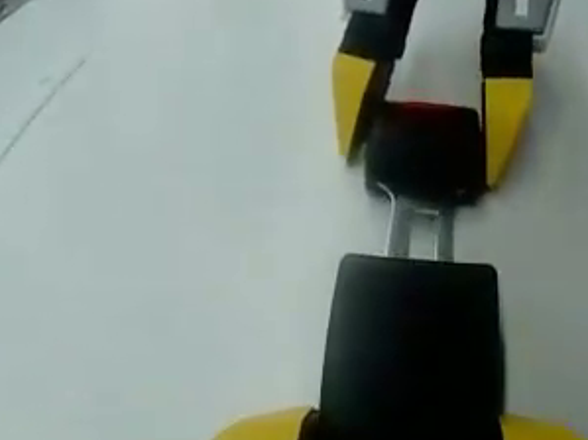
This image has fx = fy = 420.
<question>I want to know how far pixel (264, 116) is from the camera.</question>
<answer>22.8 cm</answer>
<question>How far is pixel (551, 360) from me, looking through this camera?</question>
<answer>11.7 cm</answer>
<question>What's the camera's distance to pixel (223, 246)?</question>
<answer>17.5 cm</answer>
<question>How far away from the viewer does pixel (183, 126) sit?</question>
<answer>23.7 cm</answer>
<question>What is the distance between the camera and pixel (148, 435)?</question>
<answer>12.8 cm</answer>
